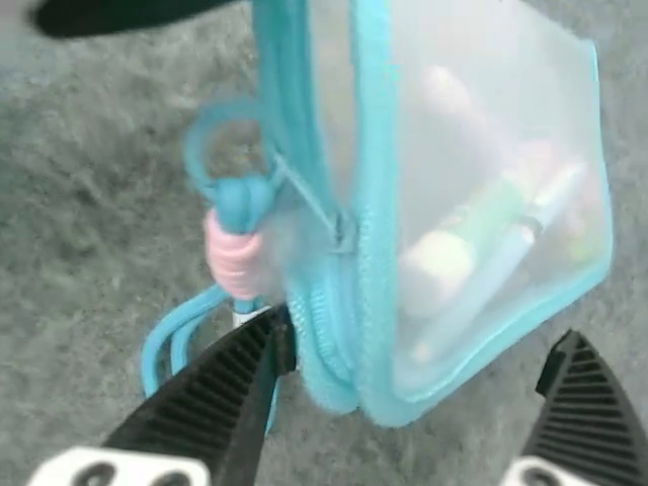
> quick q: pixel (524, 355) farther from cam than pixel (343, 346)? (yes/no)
yes
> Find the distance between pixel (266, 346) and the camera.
approximately 11.1 centimeters
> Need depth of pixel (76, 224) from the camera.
approximately 17.2 centimeters
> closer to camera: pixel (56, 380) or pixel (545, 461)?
pixel (545, 461)
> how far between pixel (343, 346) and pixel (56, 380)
approximately 11.0 centimeters
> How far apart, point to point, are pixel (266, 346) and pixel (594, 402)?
approximately 7.2 centimeters
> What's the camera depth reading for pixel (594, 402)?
approximately 9.3 centimeters
